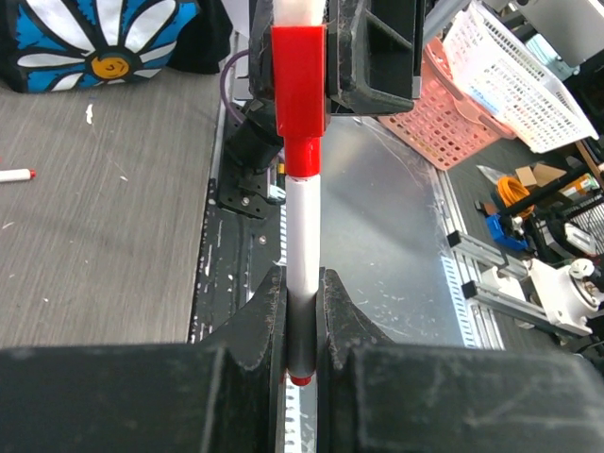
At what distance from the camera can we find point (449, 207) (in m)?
0.914

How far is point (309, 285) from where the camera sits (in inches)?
4.49

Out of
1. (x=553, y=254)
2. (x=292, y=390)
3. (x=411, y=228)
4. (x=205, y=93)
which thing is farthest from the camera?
(x=553, y=254)

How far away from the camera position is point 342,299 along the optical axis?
107 mm

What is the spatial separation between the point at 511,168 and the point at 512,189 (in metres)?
0.836

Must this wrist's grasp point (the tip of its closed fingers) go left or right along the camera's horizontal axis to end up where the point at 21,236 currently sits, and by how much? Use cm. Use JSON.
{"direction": "left", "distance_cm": 24.5}

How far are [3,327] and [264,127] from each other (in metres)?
0.332

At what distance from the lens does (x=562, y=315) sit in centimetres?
86.3

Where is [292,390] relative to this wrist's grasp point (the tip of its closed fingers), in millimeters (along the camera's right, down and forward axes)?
(0, 13, -71)

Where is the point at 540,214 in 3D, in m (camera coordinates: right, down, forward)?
(2.196, -0.109, 3.728)

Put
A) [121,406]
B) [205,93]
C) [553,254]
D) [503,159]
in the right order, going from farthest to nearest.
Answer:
1. [503,159]
2. [553,254]
3. [205,93]
4. [121,406]

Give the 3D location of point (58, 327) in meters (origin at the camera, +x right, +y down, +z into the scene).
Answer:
(-0.203, 0.085, 0.337)

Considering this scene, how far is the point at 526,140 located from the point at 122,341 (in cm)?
88.4

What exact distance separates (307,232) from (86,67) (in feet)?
1.479

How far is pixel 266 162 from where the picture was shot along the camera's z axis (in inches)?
21.97

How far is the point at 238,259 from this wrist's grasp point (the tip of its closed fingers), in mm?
344

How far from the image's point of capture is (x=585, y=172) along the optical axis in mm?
3146

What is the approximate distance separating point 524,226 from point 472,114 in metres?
3.147

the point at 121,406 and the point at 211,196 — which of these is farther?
the point at 211,196

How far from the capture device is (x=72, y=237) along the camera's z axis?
0.383 metres

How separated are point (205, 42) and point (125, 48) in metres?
0.146

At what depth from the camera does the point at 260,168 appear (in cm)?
56.1

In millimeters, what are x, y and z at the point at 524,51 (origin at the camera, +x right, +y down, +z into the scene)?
(513, -405, 934)

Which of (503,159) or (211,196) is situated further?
(503,159)

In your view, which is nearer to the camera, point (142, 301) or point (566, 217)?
point (142, 301)

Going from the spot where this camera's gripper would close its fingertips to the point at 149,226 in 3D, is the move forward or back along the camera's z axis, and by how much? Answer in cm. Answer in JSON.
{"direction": "forward", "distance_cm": 29.0}

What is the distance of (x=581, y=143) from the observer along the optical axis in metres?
2.630
